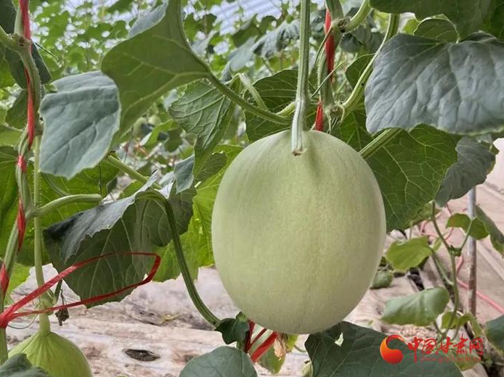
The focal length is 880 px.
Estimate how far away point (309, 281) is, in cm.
66.0
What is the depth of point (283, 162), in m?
0.676
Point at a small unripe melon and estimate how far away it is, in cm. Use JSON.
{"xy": [298, 231], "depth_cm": 65.5}
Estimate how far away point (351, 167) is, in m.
0.678
